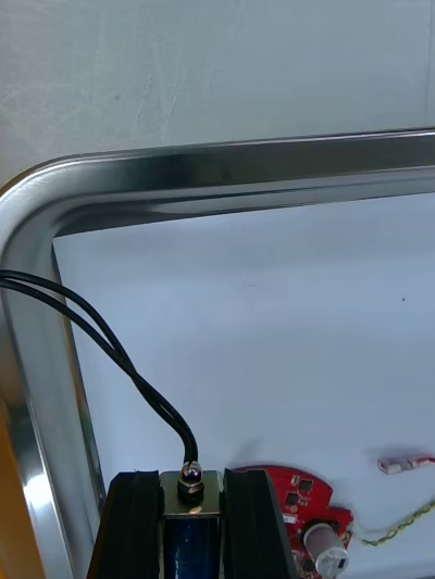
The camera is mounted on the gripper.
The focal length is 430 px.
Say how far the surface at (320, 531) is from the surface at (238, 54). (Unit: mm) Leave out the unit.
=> 205
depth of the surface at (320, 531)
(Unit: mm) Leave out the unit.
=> 203
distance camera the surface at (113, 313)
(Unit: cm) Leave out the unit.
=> 16.1
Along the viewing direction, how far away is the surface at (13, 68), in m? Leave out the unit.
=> 0.131
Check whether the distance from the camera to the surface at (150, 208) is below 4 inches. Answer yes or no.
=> No.
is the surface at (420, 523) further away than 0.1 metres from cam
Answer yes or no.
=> Yes.
